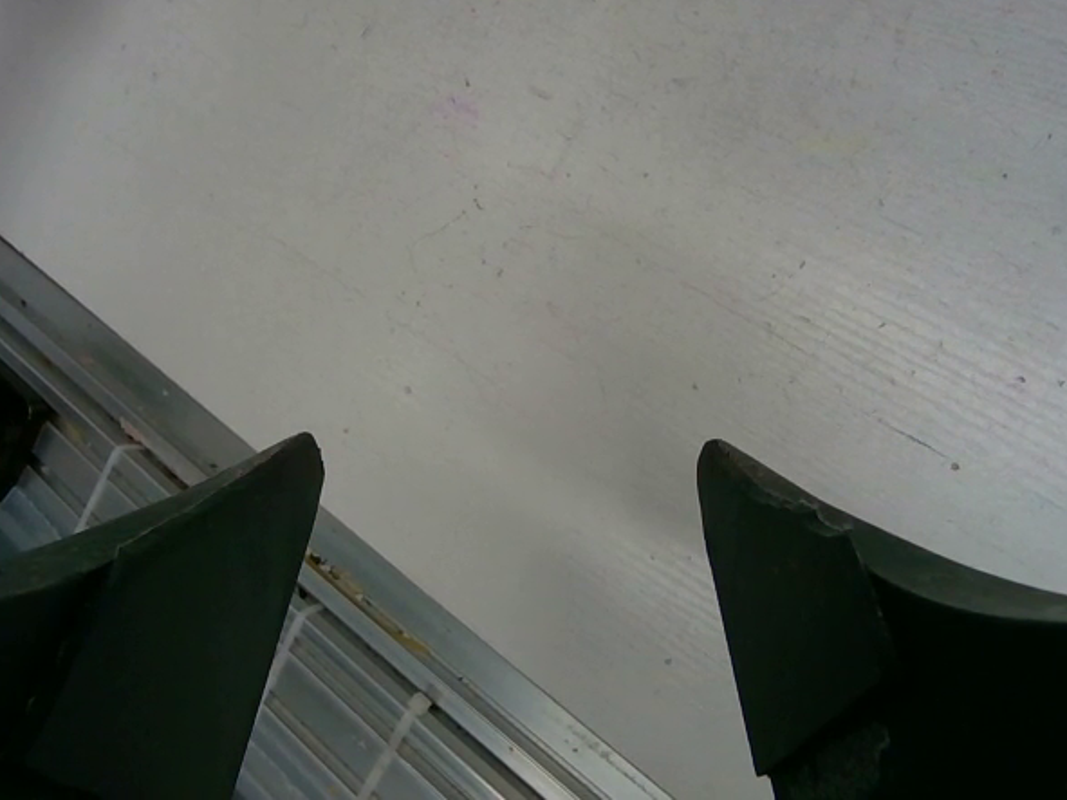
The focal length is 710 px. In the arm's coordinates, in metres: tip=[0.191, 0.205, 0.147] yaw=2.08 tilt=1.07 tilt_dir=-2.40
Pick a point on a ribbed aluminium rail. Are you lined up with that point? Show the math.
Ribbed aluminium rail: at (394, 647)
Where the gripper would land if lowered straight down: (655, 465)
Offset right in the picture ≈ -0.119 m
Offset up in the picture ≈ -0.080 m
Picture right, in the arm's axes = (cos(yaw), sin(yaw)) = (cos(2.08), sin(2.08)) = (-0.487, 0.873)
Picture up, in the arm's axes = (-sin(yaw), cos(yaw)) = (-0.873, -0.487)
Move = offset right × picture right + offset up × picture up = -0.119 × (-0.487, 0.873) + (-0.080) × (-0.873, -0.487) = (0.128, -0.065) m
Target = tip + move = (0.191, 0.205) + (0.128, -0.065) = (0.319, 0.140) m
Length of the move = √(0.128² + (-0.065)²) = 0.144 m
Lined up (within 0.02 m)? 0.144 ≥ 0.02, so no
